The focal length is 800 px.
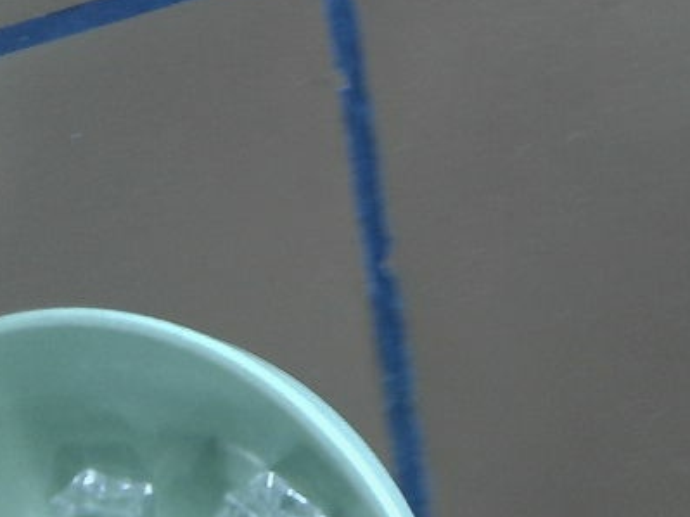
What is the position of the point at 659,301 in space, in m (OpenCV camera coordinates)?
(0.089, 0.012, 0.223)

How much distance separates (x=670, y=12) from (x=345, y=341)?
0.136 m

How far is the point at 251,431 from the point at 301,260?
71 millimetres

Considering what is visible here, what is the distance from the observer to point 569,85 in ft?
0.754

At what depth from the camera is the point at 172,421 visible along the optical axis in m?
0.197

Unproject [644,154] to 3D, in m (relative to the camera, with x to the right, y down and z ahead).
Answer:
(0.085, -0.030, 0.224)

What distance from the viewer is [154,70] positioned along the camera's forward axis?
0.881 ft

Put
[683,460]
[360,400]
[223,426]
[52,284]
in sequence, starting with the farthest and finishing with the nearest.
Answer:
[52,284]
[360,400]
[683,460]
[223,426]

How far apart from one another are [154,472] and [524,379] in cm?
10.6

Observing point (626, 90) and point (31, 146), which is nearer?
point (626, 90)

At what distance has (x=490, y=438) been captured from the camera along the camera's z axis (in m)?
0.236

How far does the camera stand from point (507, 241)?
9.24 inches

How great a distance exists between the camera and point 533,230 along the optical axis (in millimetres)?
233

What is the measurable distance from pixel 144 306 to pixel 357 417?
80 millimetres

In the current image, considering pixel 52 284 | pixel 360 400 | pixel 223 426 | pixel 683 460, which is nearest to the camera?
pixel 223 426

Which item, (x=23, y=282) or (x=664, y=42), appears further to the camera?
(x=23, y=282)

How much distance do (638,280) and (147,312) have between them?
156 mm

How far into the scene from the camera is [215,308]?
0.858ft

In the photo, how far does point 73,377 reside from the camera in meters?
0.193

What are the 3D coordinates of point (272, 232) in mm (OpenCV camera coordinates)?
(-23, -8, 256)

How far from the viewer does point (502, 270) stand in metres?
0.235

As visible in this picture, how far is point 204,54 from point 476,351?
130mm

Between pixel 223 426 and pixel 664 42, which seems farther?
pixel 664 42
